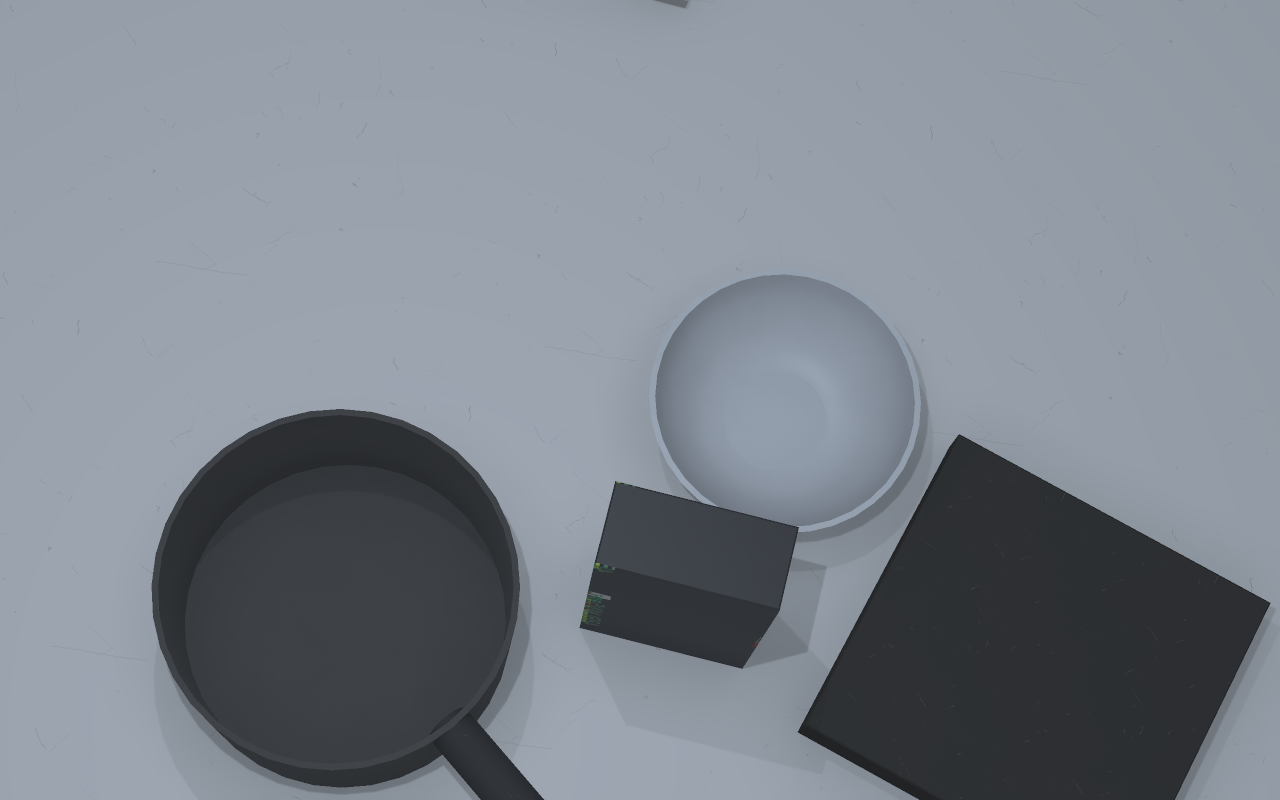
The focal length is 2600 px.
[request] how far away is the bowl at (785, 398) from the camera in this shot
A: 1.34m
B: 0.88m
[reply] A
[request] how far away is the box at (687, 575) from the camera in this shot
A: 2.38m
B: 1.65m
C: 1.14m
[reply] C
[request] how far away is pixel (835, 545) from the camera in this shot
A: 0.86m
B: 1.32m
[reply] B
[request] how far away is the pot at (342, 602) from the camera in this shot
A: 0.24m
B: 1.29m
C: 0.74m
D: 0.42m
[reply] B
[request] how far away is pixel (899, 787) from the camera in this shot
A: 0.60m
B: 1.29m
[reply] B
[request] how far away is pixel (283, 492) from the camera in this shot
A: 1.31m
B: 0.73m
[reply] A
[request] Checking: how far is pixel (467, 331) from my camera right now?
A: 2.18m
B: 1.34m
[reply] B
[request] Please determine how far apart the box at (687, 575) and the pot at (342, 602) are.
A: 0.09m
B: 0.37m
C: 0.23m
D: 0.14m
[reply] C
